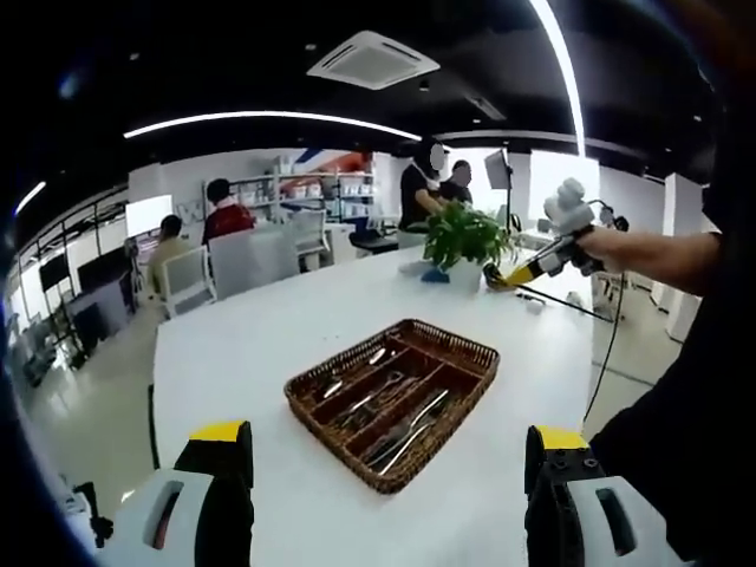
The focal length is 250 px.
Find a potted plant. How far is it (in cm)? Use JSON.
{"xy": [466, 239], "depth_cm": 82.3}
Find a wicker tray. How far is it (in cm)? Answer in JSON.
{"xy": [463, 359], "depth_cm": 52.2}
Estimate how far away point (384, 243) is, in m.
2.075
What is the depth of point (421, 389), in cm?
41.0
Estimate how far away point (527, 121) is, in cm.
311.7
